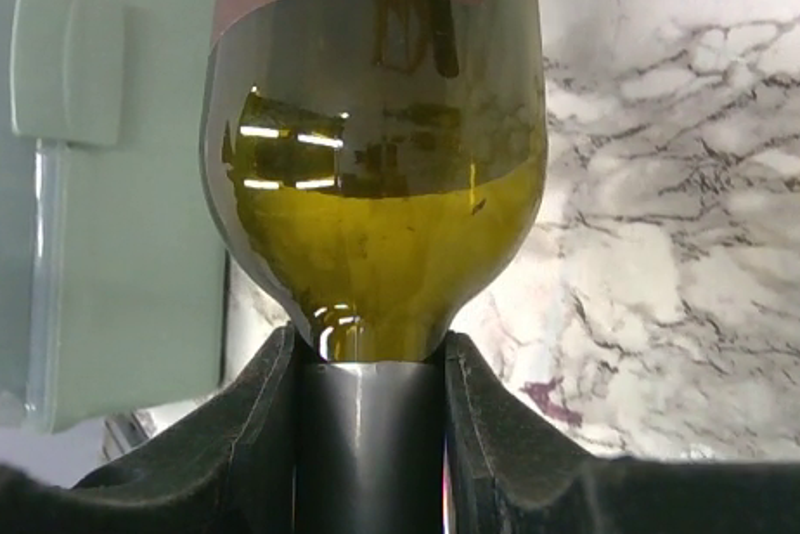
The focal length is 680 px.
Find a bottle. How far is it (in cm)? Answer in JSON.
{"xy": [374, 144], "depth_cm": 11.5}
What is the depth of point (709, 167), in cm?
19.1
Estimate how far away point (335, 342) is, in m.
0.122
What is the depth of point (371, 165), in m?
0.114
